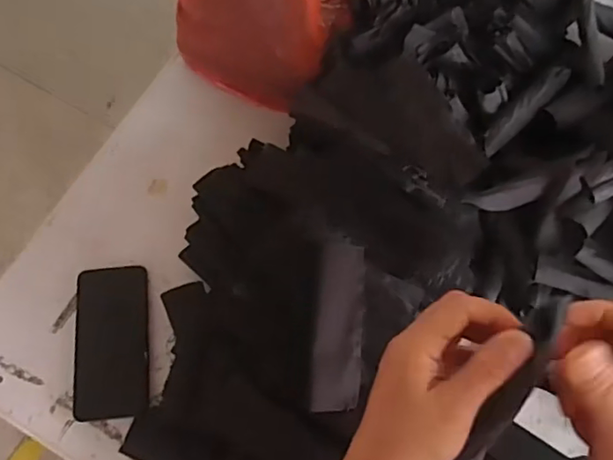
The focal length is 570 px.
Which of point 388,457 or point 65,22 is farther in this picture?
point 65,22

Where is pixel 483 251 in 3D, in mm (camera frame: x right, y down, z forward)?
(207, 25, 665)

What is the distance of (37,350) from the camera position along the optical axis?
636 millimetres

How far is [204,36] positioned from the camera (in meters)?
0.673

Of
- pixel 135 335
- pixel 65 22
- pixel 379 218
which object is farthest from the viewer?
pixel 65 22

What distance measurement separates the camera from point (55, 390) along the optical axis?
625 mm

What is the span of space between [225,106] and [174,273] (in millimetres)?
232

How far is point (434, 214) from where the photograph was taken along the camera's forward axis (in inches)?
22.86

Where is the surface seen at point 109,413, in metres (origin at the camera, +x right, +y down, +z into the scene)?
(-0.212, 0.198, 0.611)

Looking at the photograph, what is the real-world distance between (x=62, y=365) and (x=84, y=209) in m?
0.186

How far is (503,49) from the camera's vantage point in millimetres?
640

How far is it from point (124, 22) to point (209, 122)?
2.069 metres

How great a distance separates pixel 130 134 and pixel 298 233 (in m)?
0.279

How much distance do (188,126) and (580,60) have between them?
467 mm

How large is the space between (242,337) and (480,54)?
413mm

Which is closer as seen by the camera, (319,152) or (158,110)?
(319,152)

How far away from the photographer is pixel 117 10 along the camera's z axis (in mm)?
2473

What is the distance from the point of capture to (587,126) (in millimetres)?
626

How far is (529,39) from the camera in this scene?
651mm

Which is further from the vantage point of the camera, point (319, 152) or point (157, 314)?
point (157, 314)

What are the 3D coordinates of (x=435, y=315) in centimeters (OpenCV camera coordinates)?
(7.8, 5.1, 34.1)

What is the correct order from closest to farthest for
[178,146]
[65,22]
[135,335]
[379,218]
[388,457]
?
1. [388,457]
2. [379,218]
3. [135,335]
4. [178,146]
5. [65,22]

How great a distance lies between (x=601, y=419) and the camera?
0.293m
